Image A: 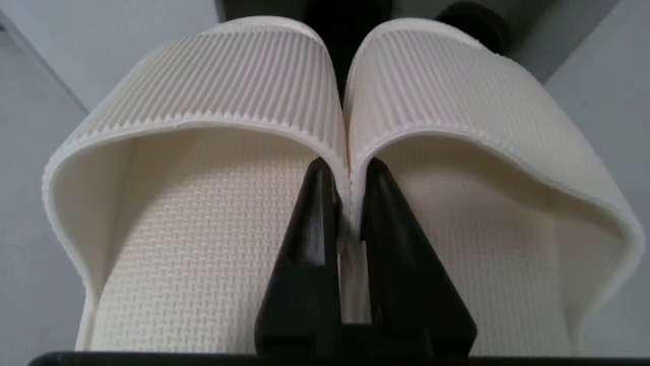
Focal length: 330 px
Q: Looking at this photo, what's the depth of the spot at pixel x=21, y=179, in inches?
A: 28.5 inches
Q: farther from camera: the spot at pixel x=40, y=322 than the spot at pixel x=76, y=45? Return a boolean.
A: true
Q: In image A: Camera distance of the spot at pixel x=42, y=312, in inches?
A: 23.9 inches
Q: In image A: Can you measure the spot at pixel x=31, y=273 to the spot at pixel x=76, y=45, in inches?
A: 20.4 inches
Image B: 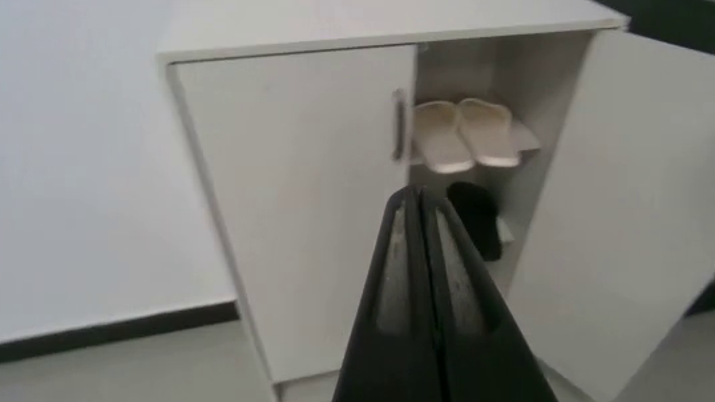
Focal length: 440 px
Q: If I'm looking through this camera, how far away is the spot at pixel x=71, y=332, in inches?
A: 42.2 inches
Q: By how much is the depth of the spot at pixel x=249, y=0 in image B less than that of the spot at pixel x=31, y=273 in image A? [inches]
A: 3.8 inches
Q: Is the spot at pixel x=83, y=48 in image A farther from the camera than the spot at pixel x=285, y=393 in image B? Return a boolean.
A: false
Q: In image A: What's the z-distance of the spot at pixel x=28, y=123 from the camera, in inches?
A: 31.1 inches
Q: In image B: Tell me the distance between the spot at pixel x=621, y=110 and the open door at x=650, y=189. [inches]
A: 4.6 inches
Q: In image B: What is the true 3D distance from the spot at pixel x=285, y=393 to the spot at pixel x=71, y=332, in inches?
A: 21.6 inches
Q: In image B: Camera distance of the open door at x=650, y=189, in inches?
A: 22.6 inches
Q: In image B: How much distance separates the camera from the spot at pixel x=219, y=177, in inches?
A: 21.0 inches
